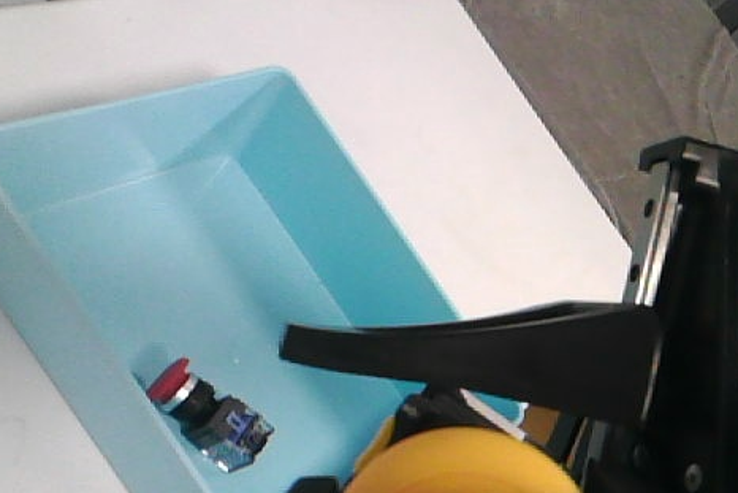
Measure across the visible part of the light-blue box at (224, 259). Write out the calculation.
Actual span ≈ 24.8 cm
Endpoints: (53, 379), (356, 168)
Apparent span = √((356 - 53)² + (379 - 168)²) = 369 px
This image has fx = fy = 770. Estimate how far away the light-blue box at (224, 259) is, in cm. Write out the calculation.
Depth = focal length · actual span / apparent span = 770 · 24.8 / 369 = 51.8 cm
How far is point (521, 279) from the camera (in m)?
0.816
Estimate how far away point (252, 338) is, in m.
0.581
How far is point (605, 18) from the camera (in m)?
1.218
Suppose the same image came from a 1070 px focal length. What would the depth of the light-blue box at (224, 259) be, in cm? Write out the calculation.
Depth = focal length · actual span / apparent span = 1070 · 24.8 / 369 = 71.9 cm
